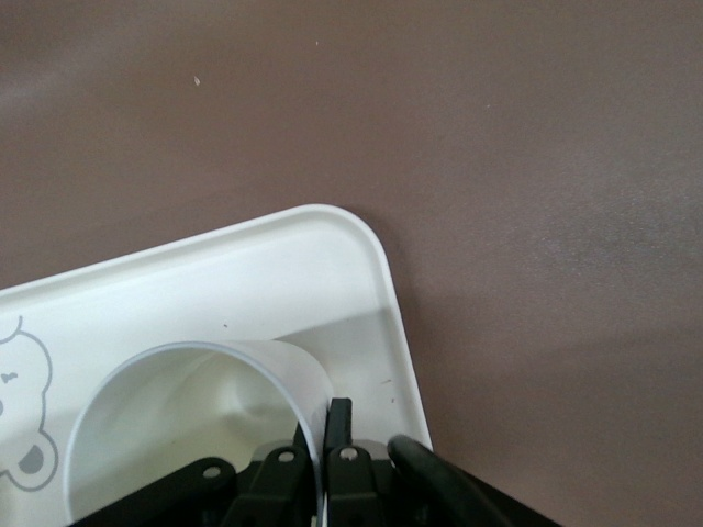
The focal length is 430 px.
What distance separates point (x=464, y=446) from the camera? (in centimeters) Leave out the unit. 18.6
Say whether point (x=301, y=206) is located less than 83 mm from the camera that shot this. no
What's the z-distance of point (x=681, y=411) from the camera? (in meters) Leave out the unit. 0.173
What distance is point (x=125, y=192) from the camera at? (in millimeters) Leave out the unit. 220
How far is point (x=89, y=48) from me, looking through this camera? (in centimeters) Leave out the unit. 22.8
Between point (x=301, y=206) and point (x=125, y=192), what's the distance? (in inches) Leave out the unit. 3.9
